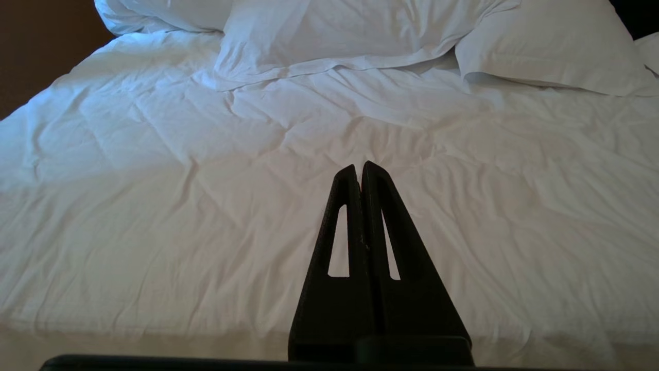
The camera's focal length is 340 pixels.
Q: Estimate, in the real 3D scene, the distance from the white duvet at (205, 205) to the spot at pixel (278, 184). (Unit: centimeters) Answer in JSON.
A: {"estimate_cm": 12.3}
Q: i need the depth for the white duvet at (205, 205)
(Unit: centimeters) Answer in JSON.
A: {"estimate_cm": 53.4}
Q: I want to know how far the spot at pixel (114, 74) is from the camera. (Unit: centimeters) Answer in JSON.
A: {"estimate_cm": 89.1}
